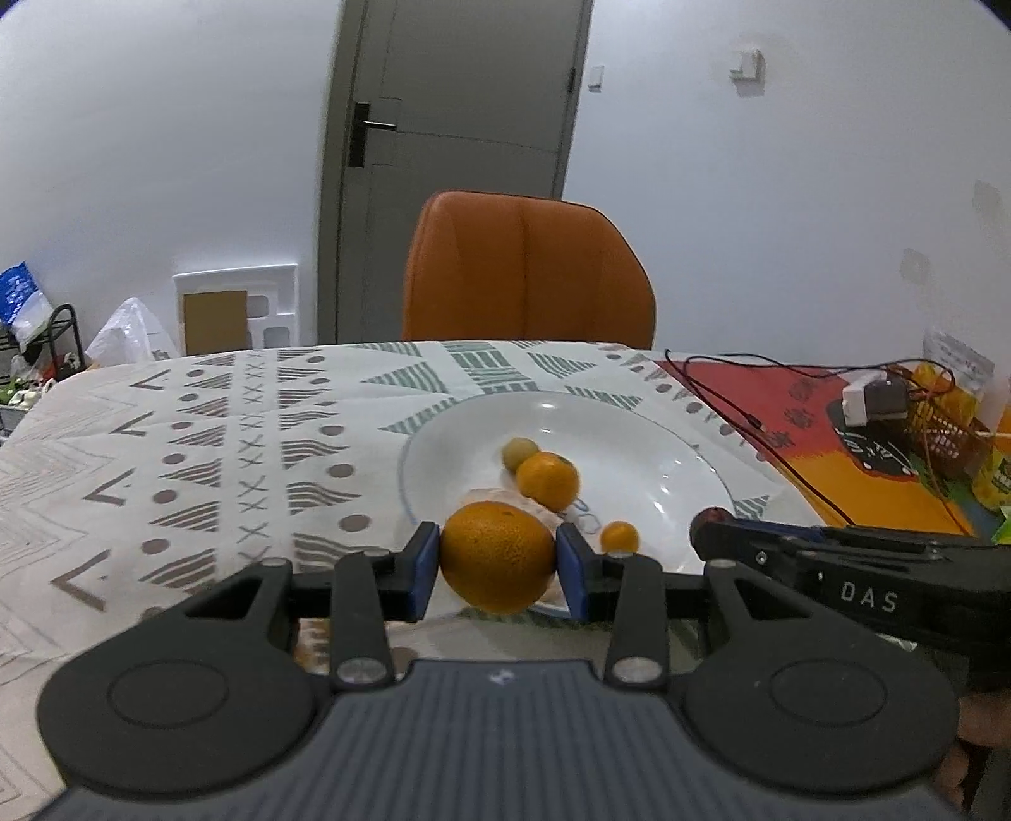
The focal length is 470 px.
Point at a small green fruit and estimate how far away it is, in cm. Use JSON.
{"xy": [520, 450], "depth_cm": 31.0}
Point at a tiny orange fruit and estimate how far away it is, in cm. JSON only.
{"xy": [620, 537], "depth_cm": 25.4}
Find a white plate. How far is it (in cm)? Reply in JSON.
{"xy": [658, 436], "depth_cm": 33.6}
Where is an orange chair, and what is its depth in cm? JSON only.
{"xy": [528, 272], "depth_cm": 78.6}
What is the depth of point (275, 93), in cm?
112.3
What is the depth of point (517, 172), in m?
1.56
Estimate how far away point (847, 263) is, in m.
0.69
